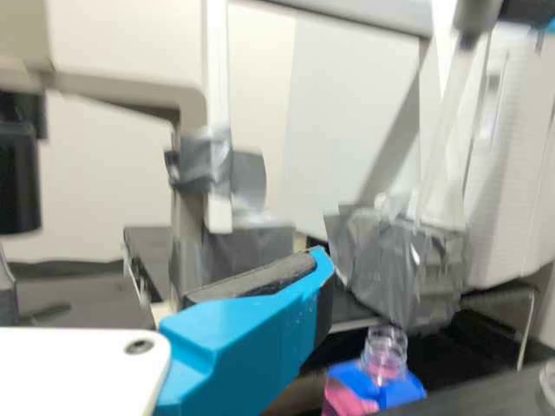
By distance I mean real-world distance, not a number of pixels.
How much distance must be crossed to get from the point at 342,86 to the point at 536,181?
0.308m

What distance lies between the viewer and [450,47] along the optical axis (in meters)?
0.455

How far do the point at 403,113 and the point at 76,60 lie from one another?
76.2 centimetres

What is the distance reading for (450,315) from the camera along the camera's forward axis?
0.469 meters

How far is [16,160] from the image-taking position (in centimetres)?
25.8

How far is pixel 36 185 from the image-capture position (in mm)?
282

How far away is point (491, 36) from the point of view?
0.447 meters

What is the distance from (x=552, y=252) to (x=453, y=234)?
1.136ft

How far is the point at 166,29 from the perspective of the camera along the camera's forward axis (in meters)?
0.945

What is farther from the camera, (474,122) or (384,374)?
(474,122)

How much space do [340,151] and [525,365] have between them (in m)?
0.500

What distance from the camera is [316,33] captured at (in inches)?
26.09

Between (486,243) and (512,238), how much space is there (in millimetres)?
62

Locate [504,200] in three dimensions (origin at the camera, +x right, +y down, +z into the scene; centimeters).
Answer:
(27.6, -0.9, 46.6)

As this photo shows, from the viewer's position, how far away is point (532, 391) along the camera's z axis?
1.101ft

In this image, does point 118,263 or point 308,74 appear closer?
point 308,74

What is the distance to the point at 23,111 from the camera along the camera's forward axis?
0.899 ft

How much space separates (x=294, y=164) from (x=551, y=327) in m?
0.557

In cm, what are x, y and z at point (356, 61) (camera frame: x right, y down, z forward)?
(12.3, -22.7, 59.0)

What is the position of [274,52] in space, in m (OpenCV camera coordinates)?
(-0.008, -0.431, 1.051)

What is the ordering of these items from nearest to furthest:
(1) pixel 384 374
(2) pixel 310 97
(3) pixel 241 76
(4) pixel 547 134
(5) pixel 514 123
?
(1) pixel 384 374 → (5) pixel 514 123 → (4) pixel 547 134 → (2) pixel 310 97 → (3) pixel 241 76

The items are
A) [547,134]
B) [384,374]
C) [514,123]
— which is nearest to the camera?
[384,374]
